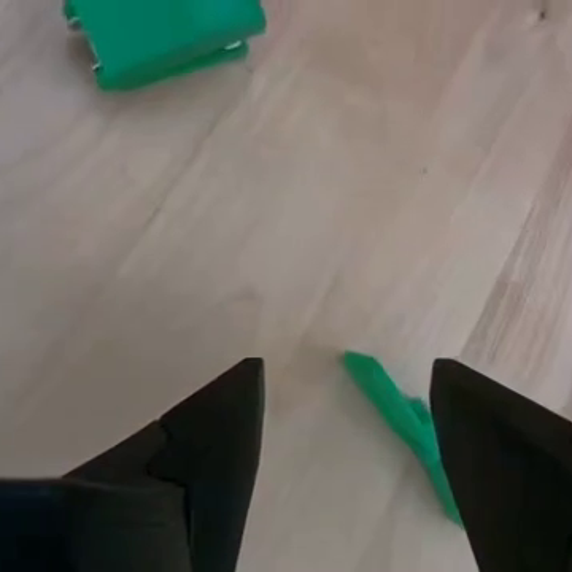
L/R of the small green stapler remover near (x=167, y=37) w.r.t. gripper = Left.
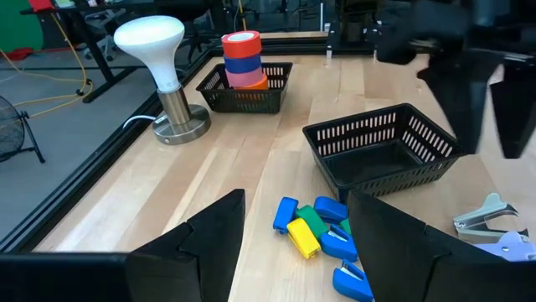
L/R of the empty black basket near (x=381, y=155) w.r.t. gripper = Right.
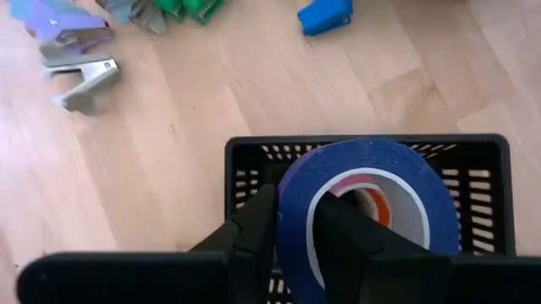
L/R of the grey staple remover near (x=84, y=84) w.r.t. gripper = Left.
